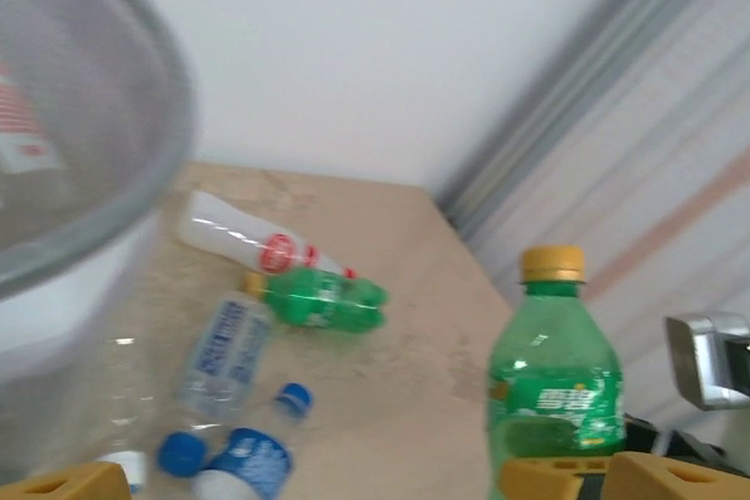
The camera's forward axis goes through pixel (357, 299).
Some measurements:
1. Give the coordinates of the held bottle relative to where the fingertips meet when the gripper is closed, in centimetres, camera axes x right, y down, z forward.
(8.7, 0.2, 12.8)
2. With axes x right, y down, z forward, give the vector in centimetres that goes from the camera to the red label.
(-8.3, -4.8, 52.0)
